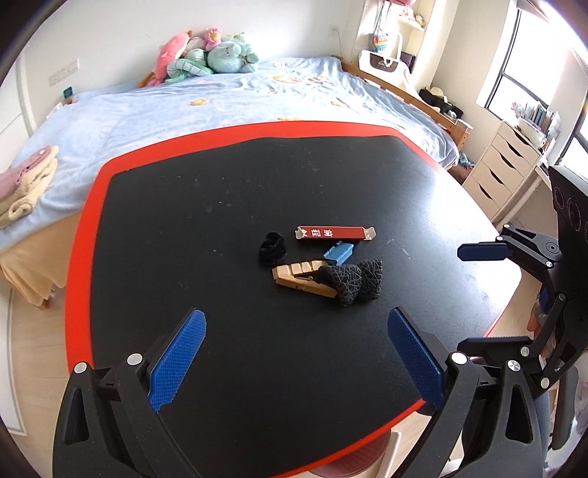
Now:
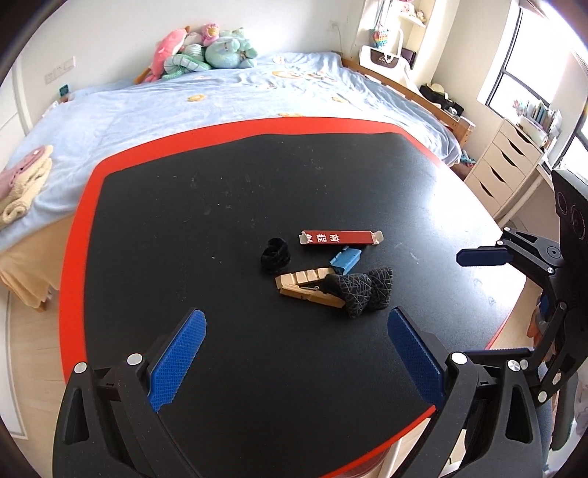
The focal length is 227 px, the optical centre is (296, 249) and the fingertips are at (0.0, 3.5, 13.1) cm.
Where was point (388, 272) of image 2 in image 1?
[378, 263]
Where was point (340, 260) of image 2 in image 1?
[333, 254]
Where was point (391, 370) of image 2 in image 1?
[383, 358]
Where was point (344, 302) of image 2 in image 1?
[336, 292]
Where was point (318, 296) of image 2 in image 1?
[312, 285]
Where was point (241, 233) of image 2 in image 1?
[241, 233]
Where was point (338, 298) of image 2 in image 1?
[330, 287]
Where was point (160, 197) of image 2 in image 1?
[164, 196]
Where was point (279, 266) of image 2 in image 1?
[276, 258]
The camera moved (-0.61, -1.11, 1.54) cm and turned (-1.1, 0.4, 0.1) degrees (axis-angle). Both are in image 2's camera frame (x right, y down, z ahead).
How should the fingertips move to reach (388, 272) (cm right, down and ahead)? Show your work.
In image 1: (378, 263)
Lens distortion: small
Without the rotation = (378, 263) rotated by (1.1, -0.4, -0.1) degrees = (376, 258)
Shift in y = 258 - 272 = -14 px
Pixels from centre = 258 - 249 = 9 px
Depth = (focal length * move down - pixels from centre * move ahead) / shift = (227 * (-1.11) - 9 * 1.54) / (-14) = (-251.97 - 13.86) / (-14) = -265.83 / (-14) = 19.0 cm
Right of the camera ~ 8.2 cm
Down from the camera ~ 2.0 cm
From the fingertips = (right, down, depth) - fingertips = (8.2, 2.0, 19.0) - (0.0, 3.5, 13.1) = (8.2, -1.5, 5.9) cm
Would the fingertips close on that exact spot? no
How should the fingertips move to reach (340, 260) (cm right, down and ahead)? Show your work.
In image 1: (333, 254)
Lens distortion: too large to triangulate
Estimated depth ~ 22.5 cm
Right of the camera = (x - centre x) * depth / focal length = (340 - 296) * 22.5 / 227 = 4.4 cm
Down from the camera = (y - centre y) * depth / focal length = (260 - 249) * 22.5 / 227 = 1.1 cm
From the fingertips = (right, down, depth) - fingertips = (4.4, 1.1, 22.5) - (0.0, 3.5, 13.1) = (4.4, -2.4, 9.4) cm
Would the fingertips close on that exact spot? no
